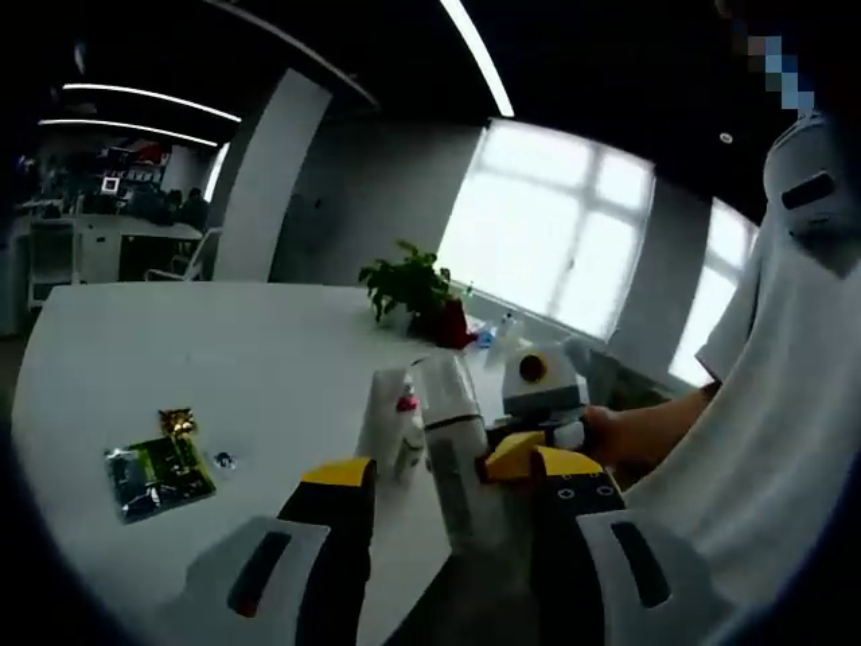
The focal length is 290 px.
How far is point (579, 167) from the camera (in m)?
2.083
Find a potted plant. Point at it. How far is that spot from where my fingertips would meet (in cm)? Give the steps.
Where the fingertips would meet: pixel (430, 432), depth ≈ 12.4 cm
Potted plant: pixel (410, 283), depth ≈ 108.4 cm
Forward = object depth - fingertip depth = 108.4 - 12.4 = 96.0 cm
Right of the fingertips ≈ -9.5 cm
Down from the fingertips ≈ -20.0 cm
Distance = sqrt(forward^2 + right^2 + down^2) = sqrt(96.0^2 + (-9.5)^2 + (-20.0)^2) = 98.5 cm
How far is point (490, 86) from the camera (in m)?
1.642
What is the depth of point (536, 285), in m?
2.380
